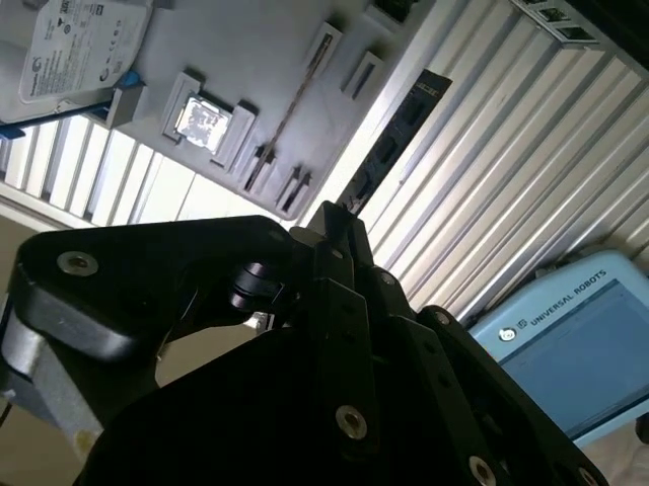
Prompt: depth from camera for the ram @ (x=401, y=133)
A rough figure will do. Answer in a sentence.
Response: The ram @ (x=401, y=133) sits about 0.14 m away.

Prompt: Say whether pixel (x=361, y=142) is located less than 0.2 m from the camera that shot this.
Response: no

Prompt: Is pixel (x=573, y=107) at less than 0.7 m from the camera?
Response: yes

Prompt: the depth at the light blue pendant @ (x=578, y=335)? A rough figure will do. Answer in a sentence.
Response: That's 0.39 m.

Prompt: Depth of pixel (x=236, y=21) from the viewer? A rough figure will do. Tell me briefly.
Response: Approximately 0.29 m.

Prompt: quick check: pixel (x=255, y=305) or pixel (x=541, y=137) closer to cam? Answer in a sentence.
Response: Pixel (x=255, y=305) is closer.

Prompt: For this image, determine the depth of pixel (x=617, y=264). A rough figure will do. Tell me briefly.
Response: Approximately 0.36 m.

